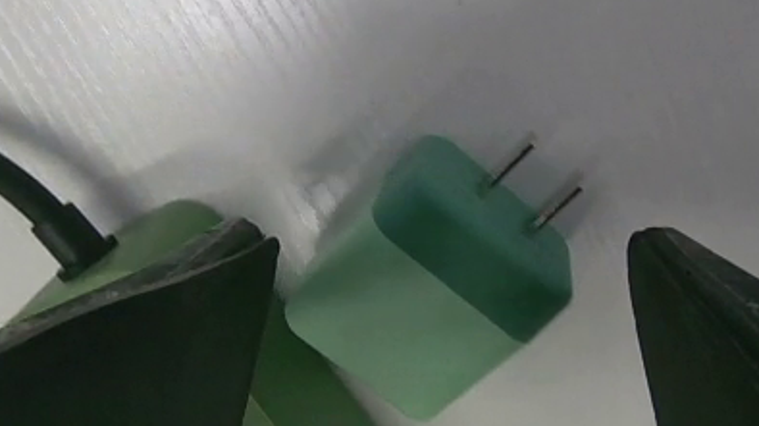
Please report the distance between the lens and the teal plug seen at x=451, y=272.
Answer:
145 millimeters
